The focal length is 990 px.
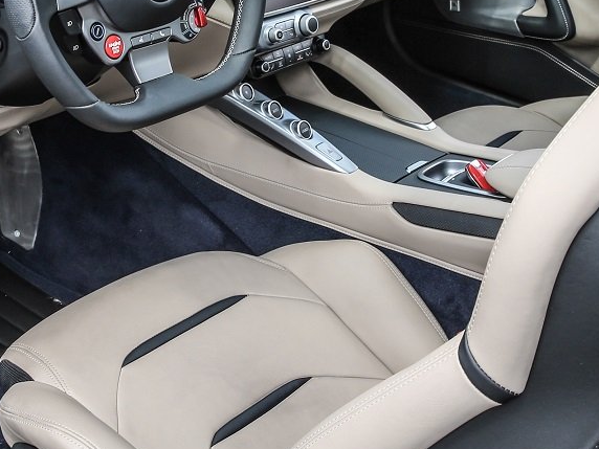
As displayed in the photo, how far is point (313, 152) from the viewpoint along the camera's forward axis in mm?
2098

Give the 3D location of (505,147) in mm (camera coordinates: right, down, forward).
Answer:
(477, -183, 2339)

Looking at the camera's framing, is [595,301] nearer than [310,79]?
Yes

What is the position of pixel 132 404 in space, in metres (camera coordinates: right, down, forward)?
(-0.24, 0.26, 1.46)

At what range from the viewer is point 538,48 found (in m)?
2.81

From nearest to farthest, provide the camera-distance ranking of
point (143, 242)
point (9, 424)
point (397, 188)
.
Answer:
point (9, 424), point (397, 188), point (143, 242)

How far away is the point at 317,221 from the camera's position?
2.13m

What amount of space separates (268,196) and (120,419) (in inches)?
33.5

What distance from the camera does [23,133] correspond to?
2318mm

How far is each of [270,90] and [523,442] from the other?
1.63m

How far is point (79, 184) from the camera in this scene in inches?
93.1

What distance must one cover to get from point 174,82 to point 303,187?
0.56m

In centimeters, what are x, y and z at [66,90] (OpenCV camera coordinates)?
(-34, -20, 143)

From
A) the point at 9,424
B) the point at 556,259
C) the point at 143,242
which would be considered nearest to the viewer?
the point at 556,259

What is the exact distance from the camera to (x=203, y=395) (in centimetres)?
150

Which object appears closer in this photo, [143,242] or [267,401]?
[267,401]

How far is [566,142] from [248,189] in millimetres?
1429

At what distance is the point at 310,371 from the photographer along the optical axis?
1.58 metres

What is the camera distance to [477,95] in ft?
9.63

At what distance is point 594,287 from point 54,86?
88 cm

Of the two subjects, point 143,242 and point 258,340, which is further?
point 143,242

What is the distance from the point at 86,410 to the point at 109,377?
0.09 meters

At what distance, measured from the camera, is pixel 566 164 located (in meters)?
0.83
